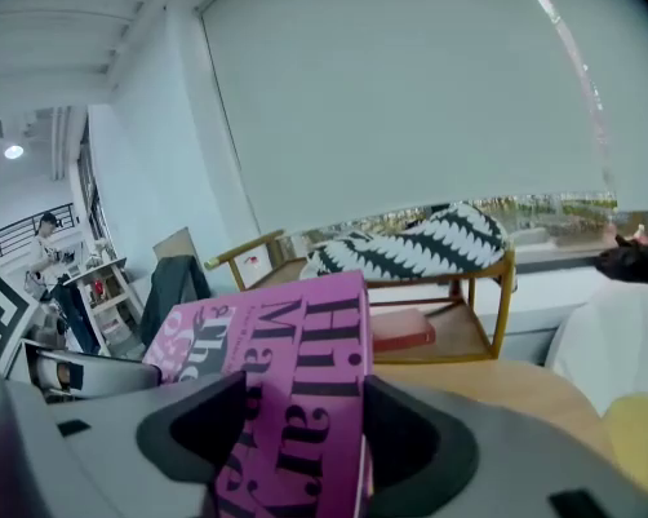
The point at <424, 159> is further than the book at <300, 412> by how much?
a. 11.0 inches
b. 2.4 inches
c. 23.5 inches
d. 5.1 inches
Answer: c. 23.5 inches
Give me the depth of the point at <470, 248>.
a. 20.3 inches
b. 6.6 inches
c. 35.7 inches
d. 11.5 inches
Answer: d. 11.5 inches
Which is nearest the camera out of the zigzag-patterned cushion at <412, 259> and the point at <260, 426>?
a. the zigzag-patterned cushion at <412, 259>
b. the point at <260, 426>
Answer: b. the point at <260, 426>
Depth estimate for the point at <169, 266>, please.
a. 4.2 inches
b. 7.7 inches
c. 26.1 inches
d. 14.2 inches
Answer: c. 26.1 inches
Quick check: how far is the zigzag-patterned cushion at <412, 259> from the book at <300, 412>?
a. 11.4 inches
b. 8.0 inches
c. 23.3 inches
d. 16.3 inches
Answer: a. 11.4 inches
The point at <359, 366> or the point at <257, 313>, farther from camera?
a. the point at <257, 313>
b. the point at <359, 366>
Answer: a. the point at <257, 313>
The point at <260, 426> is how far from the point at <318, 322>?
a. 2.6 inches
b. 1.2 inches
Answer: a. 2.6 inches
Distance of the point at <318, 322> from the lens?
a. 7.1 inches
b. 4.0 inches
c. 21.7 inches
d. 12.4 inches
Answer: b. 4.0 inches
